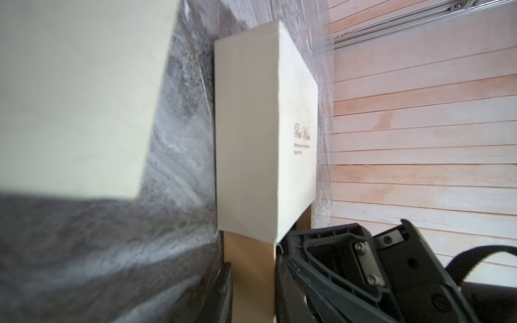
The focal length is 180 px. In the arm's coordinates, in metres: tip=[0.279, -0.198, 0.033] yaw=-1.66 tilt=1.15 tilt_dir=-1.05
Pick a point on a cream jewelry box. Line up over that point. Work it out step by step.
Cream jewelry box: at (266, 134)
Going straight down, the gripper lands at: (225, 260)
Error right in the picture ≈ -0.014 m, after correcting for the viewing angle (in raw pixels, the point is right of the landing spot)
Error up in the picture ≈ 0.062 m
Picture right, in the arm's axes = (cos(yaw), sin(yaw)) = (cos(-1.66), sin(-1.66)) = (-0.089, -0.996)
Picture up, in the arm's axes = (-sin(yaw), cos(yaw)) = (0.996, -0.089)
Move = error right × picture right + error up × picture up = -0.014 × (-0.089, -0.996) + 0.062 × (0.996, -0.089) = (0.063, 0.008) m
Goal = tip + move = (0.279, -0.198) + (0.063, 0.008) = (0.342, -0.190) m
Length of the move = √(0.063² + 0.008²) = 0.064 m
Lined up already (within 0.02 m)? 0.064 ≥ 0.02, so no
